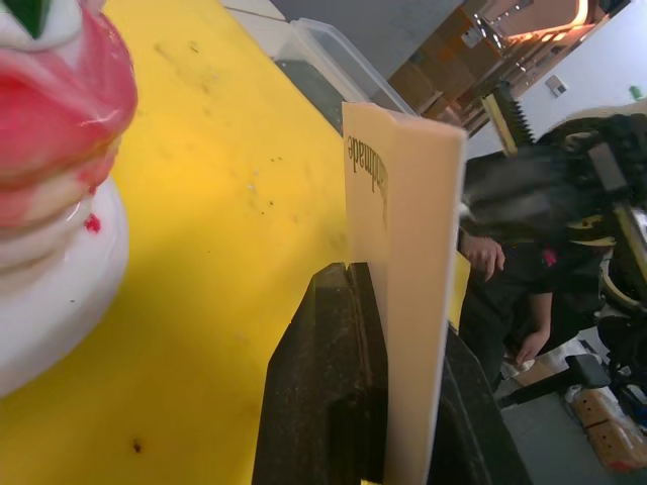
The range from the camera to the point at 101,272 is 12.5 cm.
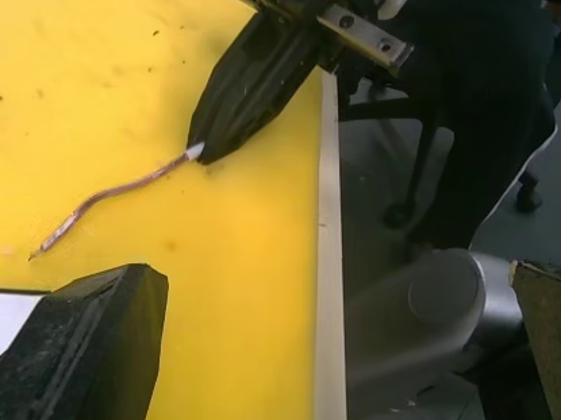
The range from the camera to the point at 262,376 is 18.4 cm.
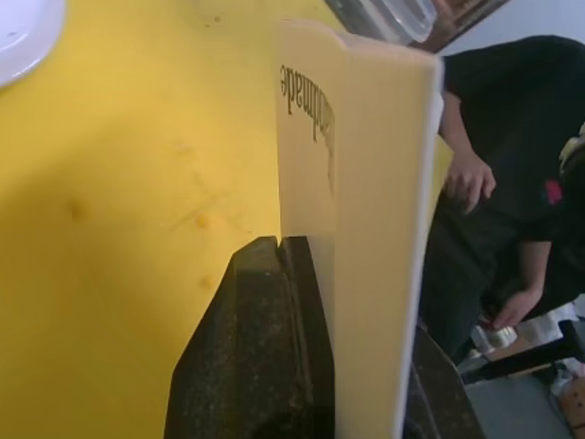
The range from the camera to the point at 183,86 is 19.1 cm.
